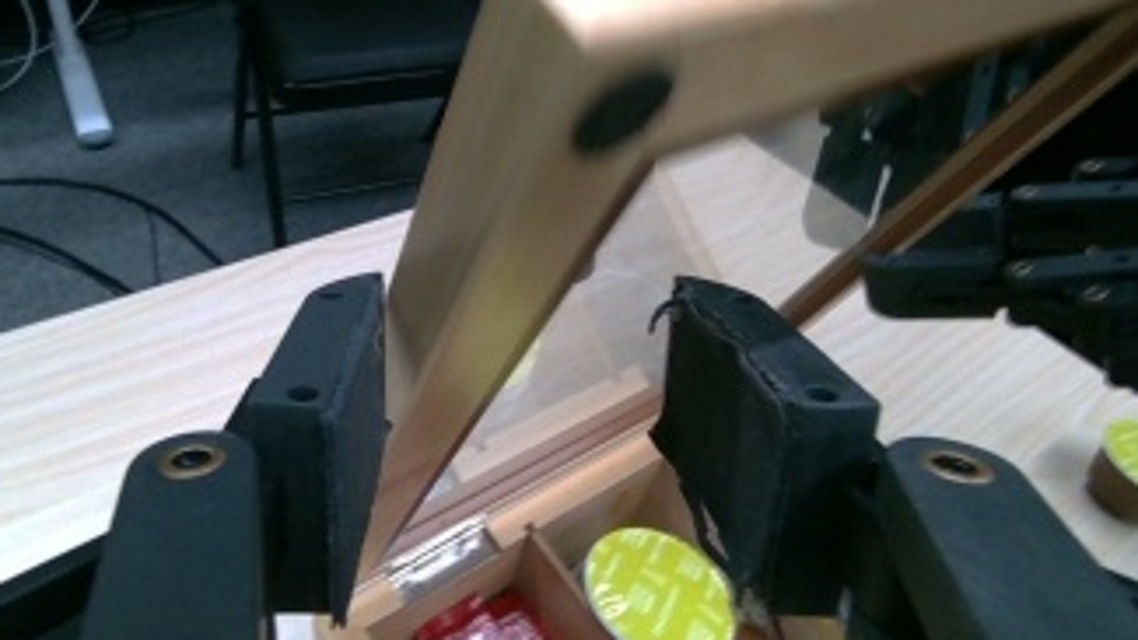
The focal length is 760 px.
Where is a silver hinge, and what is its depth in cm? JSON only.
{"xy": [456, 550], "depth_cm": 26.3}
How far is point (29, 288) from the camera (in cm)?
127.0
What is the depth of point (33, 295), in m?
1.262
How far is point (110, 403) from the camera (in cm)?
37.8
